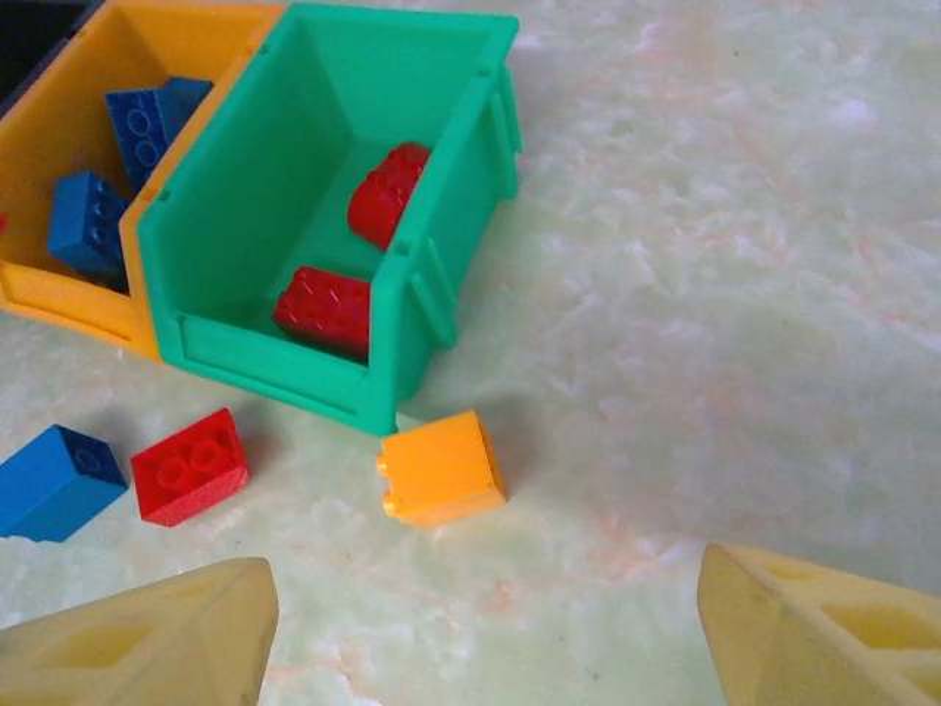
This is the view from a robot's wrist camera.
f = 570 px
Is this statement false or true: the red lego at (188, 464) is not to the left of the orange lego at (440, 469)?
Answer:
false
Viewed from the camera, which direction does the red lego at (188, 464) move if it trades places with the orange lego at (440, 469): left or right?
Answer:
right
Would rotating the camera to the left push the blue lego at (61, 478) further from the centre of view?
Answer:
no
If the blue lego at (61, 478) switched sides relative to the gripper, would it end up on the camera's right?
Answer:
yes
